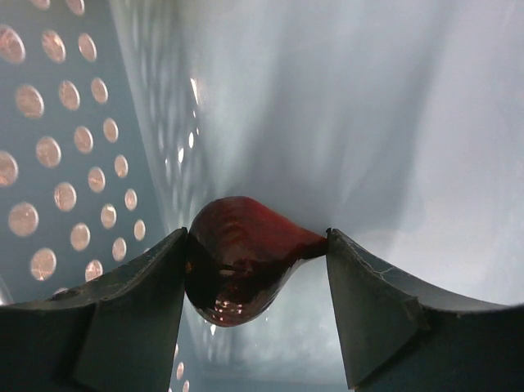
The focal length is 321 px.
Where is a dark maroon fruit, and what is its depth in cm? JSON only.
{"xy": [237, 270], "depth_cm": 11.4}
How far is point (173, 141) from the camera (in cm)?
14.4
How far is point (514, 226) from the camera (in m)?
0.14
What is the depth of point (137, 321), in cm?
8.4
